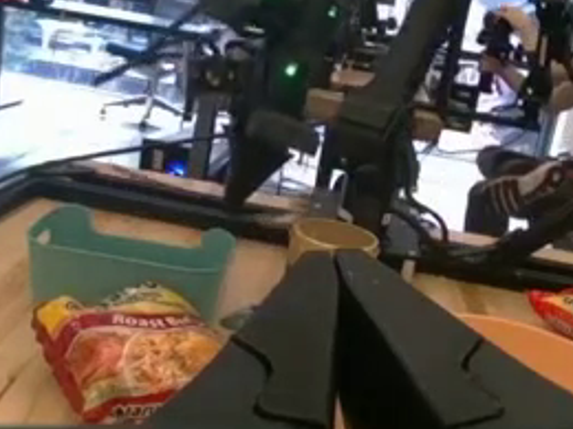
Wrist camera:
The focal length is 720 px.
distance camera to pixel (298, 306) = 8.5 centimetres
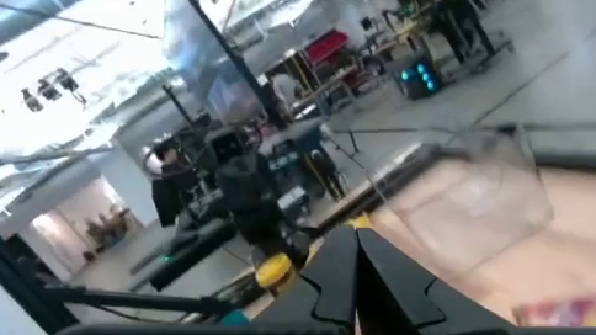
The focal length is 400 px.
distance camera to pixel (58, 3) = 359.6 centimetres
